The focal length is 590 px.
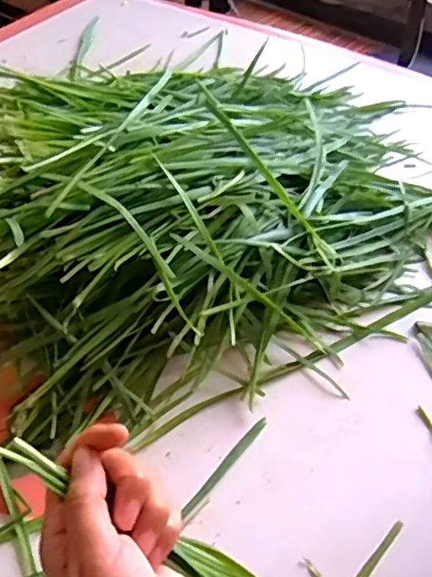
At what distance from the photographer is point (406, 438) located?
377 millimetres

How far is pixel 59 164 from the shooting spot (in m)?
0.399

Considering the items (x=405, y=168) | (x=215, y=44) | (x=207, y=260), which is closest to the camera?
(x=207, y=260)

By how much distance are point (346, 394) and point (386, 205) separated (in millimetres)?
189

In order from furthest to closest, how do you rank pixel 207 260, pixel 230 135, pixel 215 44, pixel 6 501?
1. pixel 215 44
2. pixel 230 135
3. pixel 207 260
4. pixel 6 501

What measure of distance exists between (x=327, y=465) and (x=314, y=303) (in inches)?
4.97

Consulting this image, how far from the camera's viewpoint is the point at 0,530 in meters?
0.341

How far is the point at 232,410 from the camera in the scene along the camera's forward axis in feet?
1.278

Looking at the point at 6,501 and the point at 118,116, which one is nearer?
the point at 6,501

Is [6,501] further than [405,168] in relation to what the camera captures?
No

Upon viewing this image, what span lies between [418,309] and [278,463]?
0.171 metres

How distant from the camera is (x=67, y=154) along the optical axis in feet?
1.310

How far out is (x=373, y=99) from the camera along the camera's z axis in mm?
647

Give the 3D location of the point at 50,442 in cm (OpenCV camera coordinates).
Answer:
(-10.5, 9.8, 37.5)

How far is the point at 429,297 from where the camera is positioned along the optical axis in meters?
0.455

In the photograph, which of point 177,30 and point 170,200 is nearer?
point 170,200

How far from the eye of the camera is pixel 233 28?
2.548 feet

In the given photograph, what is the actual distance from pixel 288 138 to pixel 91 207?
0.646 feet

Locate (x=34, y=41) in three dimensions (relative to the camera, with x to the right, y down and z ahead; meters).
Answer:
(-0.231, -0.313, 0.749)

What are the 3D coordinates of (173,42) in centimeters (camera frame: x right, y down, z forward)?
(-5.5, -32.0, 76.4)

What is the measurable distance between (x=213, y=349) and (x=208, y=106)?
199 mm

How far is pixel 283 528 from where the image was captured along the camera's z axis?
340mm

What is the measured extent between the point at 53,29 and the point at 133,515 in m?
0.693
